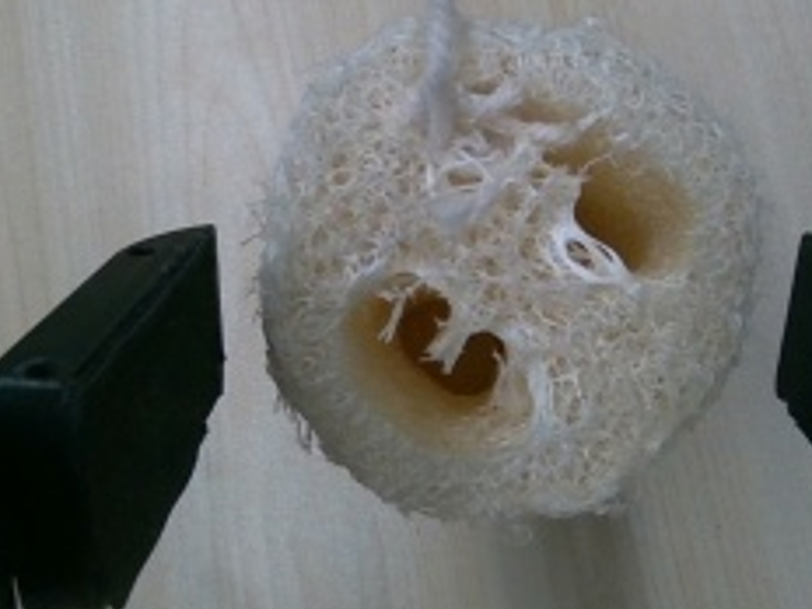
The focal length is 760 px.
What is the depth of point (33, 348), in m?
0.07
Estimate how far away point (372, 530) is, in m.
0.17
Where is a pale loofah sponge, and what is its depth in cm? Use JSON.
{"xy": [512, 236], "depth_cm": 9.0}
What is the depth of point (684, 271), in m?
0.09
